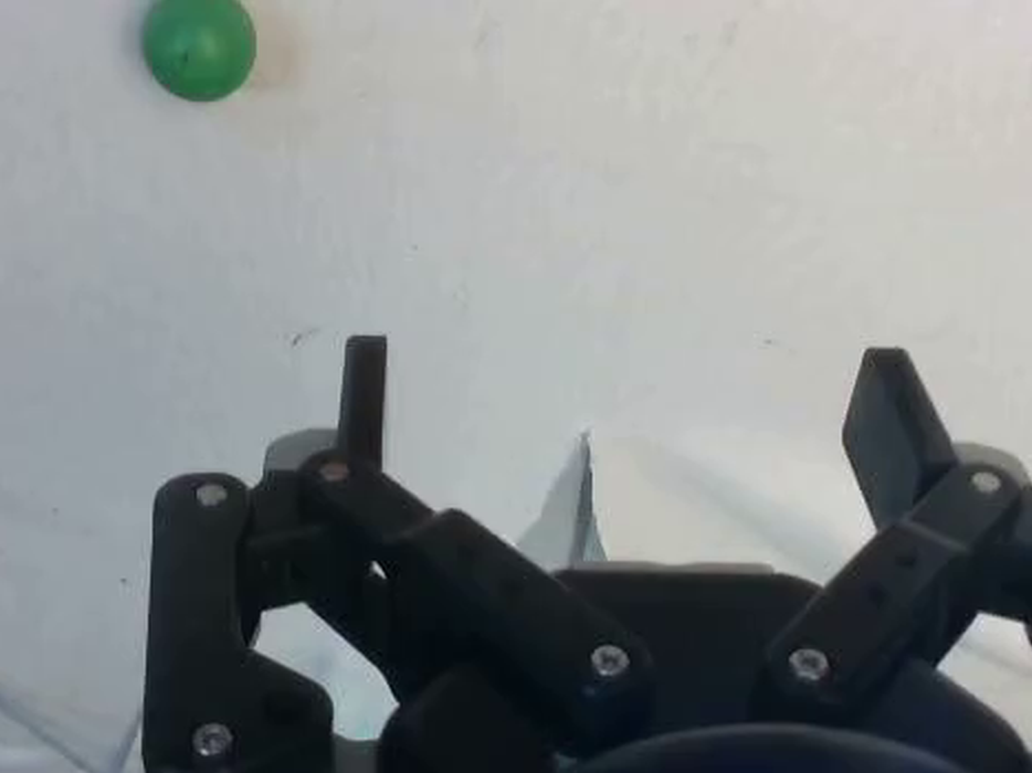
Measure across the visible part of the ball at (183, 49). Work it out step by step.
Actual size ≈ 4.3 cm
Edges: (142, 49), (257, 49)
Size in the image = 257 − 142 = 115 px
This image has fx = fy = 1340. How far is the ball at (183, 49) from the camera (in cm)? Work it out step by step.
Distance from the camera = focal length × actual size / size in the image = 1340 × 4.3 / 115 = 50.1 cm
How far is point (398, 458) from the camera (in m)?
0.71
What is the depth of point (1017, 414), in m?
0.68
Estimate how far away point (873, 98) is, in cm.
56.1
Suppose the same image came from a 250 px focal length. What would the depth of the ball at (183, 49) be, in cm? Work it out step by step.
Distance from the camera = focal length × actual size / size in the image = 250 × 4.3 / 115 = 9.3 cm
